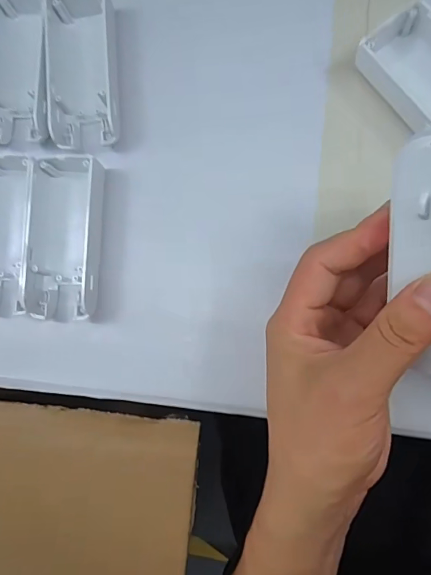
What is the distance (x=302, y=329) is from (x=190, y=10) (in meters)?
0.255

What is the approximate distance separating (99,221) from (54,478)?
7.11 inches

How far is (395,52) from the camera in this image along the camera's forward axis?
28.9 centimetres

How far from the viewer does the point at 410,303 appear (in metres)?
0.178

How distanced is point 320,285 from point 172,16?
241 millimetres

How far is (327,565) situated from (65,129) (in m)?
0.317

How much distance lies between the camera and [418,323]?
6.88 inches

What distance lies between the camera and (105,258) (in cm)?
29.8

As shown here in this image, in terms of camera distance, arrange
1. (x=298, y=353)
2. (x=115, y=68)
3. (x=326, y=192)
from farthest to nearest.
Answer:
(x=115, y=68) → (x=326, y=192) → (x=298, y=353)

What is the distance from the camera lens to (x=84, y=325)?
0.304 metres

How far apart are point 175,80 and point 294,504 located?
0.934 feet

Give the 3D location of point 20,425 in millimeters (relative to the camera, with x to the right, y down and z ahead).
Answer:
(-135, 95, 295)

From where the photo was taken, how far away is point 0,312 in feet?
1.014

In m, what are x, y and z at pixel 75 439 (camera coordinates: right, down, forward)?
(-0.098, 0.106, 0.297)

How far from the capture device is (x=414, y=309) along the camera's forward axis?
176 mm

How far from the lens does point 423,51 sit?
283mm

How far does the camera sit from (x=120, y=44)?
31.6cm

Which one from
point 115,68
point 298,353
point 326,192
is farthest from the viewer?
point 115,68

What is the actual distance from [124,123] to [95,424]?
21.5cm

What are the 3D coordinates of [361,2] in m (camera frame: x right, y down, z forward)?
(0.098, -0.191, 0.294)

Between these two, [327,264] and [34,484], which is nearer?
[327,264]

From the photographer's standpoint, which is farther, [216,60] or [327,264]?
[216,60]
